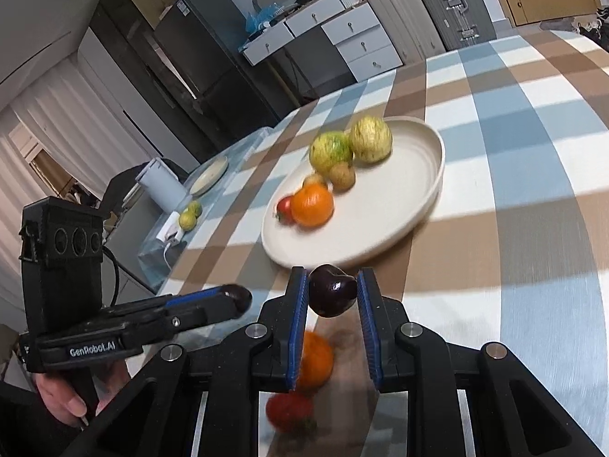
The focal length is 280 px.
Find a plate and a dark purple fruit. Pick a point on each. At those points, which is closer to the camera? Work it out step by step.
Plate: at (393, 194), depth ~ 25.2 cm
Dark purple fruit: at (332, 289), depth ~ 12.5 cm
Comparison: 12.5 < 25.2
Closer: dark purple fruit
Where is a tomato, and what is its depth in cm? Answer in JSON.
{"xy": [289, 411], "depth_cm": 13.3}
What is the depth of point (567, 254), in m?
0.126
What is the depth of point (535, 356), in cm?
10.3
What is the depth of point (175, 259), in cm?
80.3
